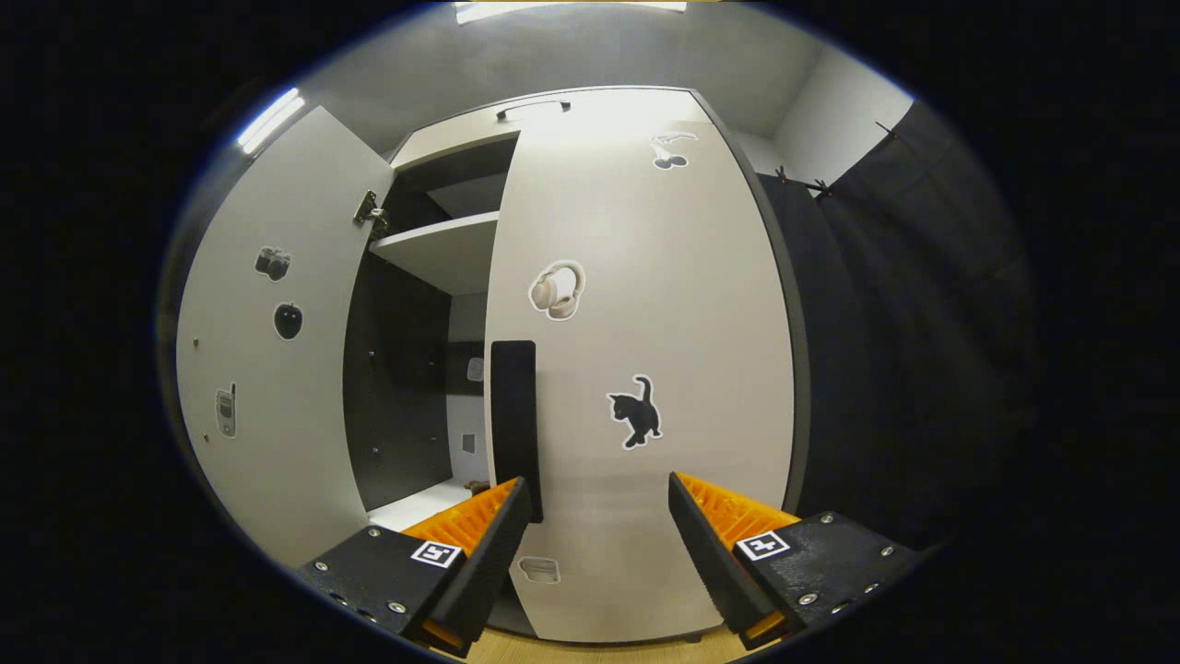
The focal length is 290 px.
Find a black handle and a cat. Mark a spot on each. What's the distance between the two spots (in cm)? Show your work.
Black handle: pixel (514, 424), depth ≈ 19.1 cm
Cat: pixel (636, 410), depth ≈ 21.1 cm
Difference in the image plane ≈ 8.7 cm
Depth difference = 21.1 − 19.1 = 2.0 cm
Total distance = √(difference in the image plane² + depth difference²) = √(8.7² + 2.0²) = 8.9 cm
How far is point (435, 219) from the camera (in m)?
0.464
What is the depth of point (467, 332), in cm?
58.2
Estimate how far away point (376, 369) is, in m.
0.351
